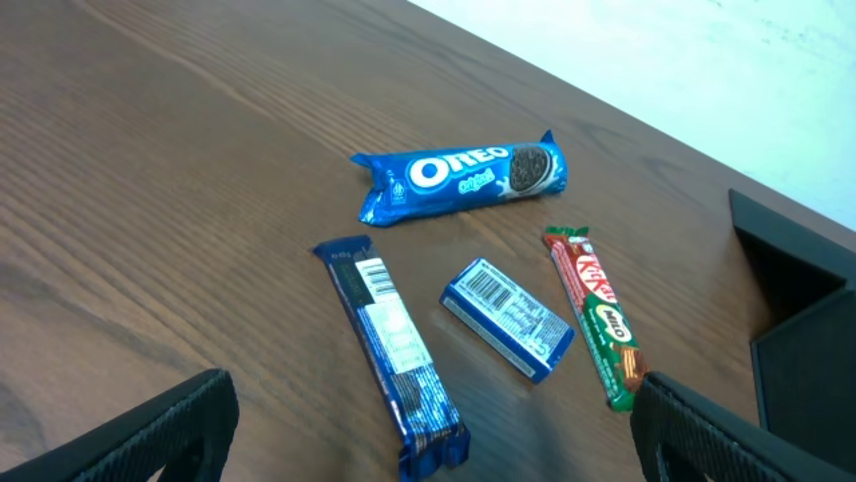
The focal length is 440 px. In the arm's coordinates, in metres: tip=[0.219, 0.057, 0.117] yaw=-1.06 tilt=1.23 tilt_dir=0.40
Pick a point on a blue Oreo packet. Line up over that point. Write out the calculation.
Blue Oreo packet: at (442, 181)
Going straight down, the gripper lands: below the picture
Error right in the picture: about 0.035 m
Error up in the picture: about 0.195 m
Picture right, in the arm's axes = (cos(yaw), sin(yaw)) = (cos(-1.06), sin(-1.06)) = (0.489, -0.872)
Picture up, in the arm's axes = (-sin(yaw), cos(yaw)) = (0.872, 0.489)
Move = error right * picture right + error up * picture up = 0.035 * (0.489, -0.872) + 0.195 * (0.872, 0.489) = (0.187, 0.065) m
Target = tip + move = (0.219, 0.057) + (0.187, 0.065) = (0.406, 0.122) m
Distance to move = sqrt(0.187^2 + 0.065^2) = 0.198 m
Lined up before the move (within 0.02 m)? 0.198 >= 0.02, so no
